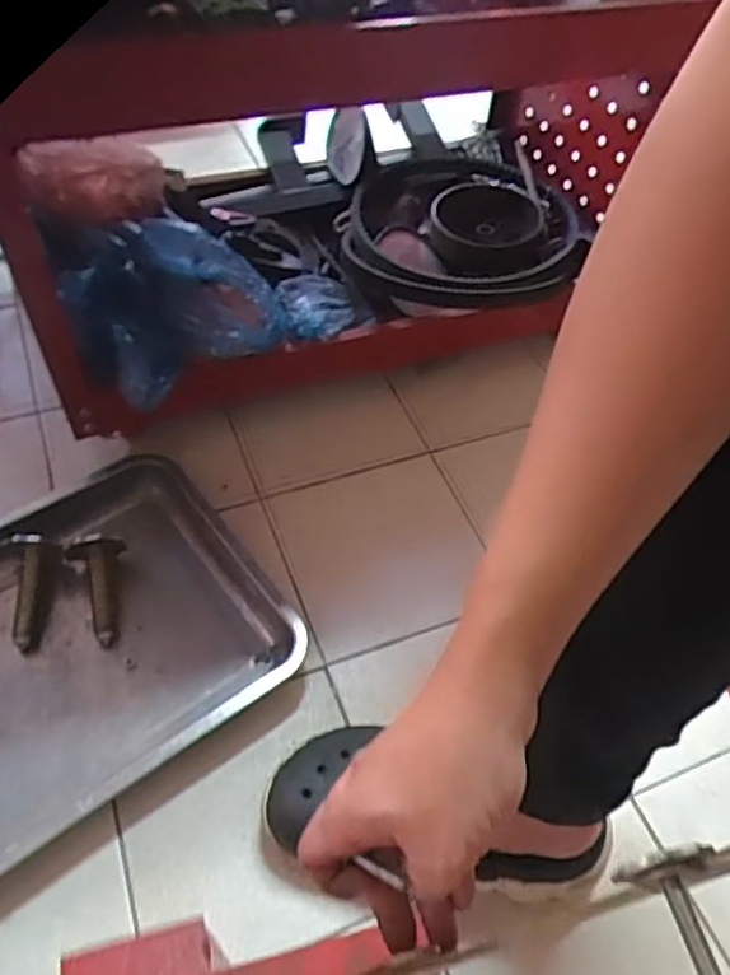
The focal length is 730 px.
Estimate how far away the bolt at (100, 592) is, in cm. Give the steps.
Endpoints: (73, 541), (112, 646)
Physical size: about 9.8 cm
Size in pixels = sqrt((112 - 73)^2 + (646 - 541)^2) = 112 px
Distance = focal length * physical size / size in pixels = 730 * 9.8 / 112 = 63.9 cm
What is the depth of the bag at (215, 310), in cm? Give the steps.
Endpoints: (63, 310), (355, 312)
Physical size: about 28.8 cm
Size in pixels = sqrt((355 - 63)^2 + (312 - 310)^2) = 292 px
Distance = focal length * physical size / size in pixels = 730 * 28.8 / 292 = 72.0 cm
